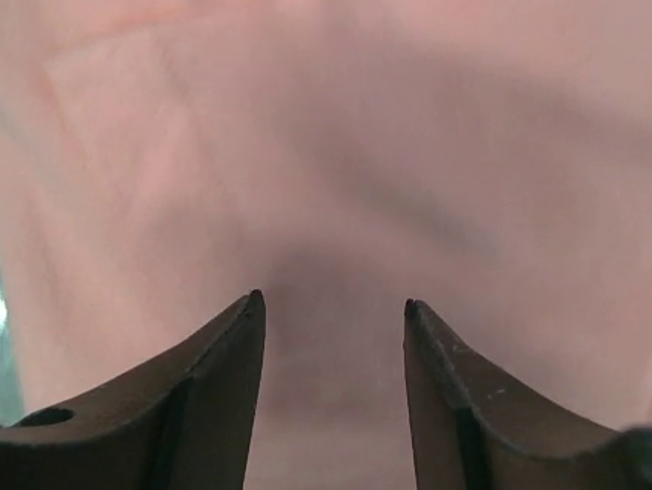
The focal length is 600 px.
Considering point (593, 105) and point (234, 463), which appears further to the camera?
point (593, 105)

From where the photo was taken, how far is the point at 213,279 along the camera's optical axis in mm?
166

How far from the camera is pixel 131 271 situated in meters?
0.16

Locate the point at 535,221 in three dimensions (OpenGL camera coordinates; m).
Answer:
(0.062, 0.007, -0.174)

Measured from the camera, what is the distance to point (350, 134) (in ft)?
0.53

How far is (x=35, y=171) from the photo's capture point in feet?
0.51

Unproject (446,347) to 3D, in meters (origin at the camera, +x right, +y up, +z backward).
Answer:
(0.022, -0.018, -0.106)

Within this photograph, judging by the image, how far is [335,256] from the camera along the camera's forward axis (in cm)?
16.8

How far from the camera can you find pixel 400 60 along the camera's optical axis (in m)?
0.16

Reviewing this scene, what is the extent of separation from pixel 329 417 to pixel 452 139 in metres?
0.09

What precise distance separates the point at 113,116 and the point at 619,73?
141 millimetres

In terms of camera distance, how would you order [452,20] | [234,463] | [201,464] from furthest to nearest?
[452,20], [234,463], [201,464]

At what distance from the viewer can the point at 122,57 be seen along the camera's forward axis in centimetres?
15.1

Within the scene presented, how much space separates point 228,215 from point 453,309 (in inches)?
2.81

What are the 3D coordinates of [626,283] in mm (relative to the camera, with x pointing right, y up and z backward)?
(95, -12, -182)

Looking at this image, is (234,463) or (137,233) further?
(137,233)

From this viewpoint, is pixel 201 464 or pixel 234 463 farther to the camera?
pixel 234 463

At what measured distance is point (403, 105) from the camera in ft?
0.53

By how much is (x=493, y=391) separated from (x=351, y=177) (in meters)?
0.09

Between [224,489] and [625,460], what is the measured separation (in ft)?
0.29

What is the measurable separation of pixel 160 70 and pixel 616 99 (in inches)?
5.04

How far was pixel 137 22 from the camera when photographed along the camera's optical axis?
0.15 metres

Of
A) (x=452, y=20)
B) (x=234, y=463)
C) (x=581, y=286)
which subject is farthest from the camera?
(x=581, y=286)
